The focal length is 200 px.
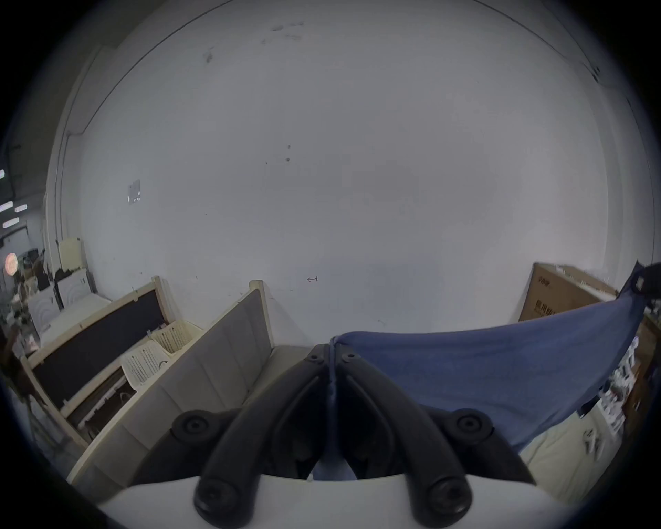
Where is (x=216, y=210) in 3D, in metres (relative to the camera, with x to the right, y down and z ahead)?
(-0.585, -0.283, 0.869)

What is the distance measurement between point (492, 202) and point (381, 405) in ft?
3.286

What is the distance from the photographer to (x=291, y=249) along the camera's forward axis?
2.865ft

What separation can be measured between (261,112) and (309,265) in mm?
771

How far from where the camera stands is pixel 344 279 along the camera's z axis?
0.878 meters

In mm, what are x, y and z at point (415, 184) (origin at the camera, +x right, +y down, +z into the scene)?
(348, -332, 712)

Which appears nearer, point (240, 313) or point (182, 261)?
point (240, 313)

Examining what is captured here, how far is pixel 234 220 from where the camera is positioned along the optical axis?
871 millimetres

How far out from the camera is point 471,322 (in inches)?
33.30

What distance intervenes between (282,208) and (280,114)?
45.0 centimetres

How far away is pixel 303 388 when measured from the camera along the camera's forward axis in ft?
0.232

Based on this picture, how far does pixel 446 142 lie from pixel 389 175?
0.310 m

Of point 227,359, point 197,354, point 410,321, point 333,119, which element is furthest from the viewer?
point 410,321

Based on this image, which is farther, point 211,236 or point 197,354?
point 211,236

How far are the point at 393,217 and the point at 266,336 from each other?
0.821 m

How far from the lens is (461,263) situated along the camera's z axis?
773mm

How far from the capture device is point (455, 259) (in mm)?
773

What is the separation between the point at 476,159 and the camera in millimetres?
623

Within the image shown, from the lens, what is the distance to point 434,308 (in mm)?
854

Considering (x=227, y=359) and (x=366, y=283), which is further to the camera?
(x=366, y=283)

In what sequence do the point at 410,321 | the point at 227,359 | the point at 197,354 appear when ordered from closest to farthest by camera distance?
the point at 197,354
the point at 227,359
the point at 410,321

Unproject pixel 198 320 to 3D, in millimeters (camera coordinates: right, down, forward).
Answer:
(-908, 377, 1120)

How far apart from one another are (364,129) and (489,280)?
914mm
